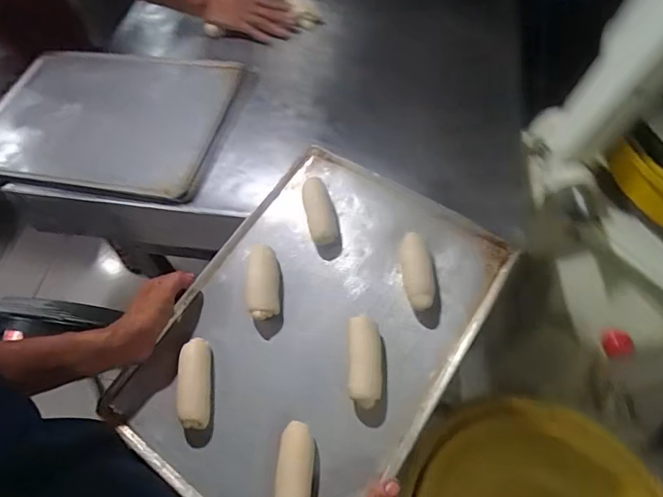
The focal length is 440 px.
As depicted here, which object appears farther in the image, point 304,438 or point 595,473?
point 595,473

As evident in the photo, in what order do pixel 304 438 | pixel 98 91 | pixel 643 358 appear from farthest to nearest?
pixel 98 91
pixel 643 358
pixel 304 438

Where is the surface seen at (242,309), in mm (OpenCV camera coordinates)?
(-116, 79, 567)

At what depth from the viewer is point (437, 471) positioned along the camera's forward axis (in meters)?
0.768

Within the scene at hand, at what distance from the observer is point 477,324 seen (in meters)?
0.511

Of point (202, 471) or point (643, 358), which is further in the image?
point (643, 358)

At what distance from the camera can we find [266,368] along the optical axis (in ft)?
1.790

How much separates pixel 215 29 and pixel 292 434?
77.7 cm

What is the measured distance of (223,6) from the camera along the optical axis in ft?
2.807

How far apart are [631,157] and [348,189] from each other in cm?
37.9

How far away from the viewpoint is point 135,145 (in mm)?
766

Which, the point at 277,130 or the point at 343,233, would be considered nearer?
the point at 343,233

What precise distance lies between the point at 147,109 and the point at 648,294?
83.3 cm

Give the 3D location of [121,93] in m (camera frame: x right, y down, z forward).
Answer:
(-0.365, -0.268, 0.755)

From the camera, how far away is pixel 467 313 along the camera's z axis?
0.503m

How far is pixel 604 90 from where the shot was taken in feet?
1.908

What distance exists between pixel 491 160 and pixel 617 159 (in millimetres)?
167

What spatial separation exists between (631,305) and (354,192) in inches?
17.57

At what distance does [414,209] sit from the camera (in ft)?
1.875

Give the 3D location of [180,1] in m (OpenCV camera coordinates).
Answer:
(-0.295, -0.483, 0.853)

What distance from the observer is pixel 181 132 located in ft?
2.457

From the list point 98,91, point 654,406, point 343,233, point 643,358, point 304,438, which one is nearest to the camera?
point 304,438

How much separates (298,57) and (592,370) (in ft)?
2.590
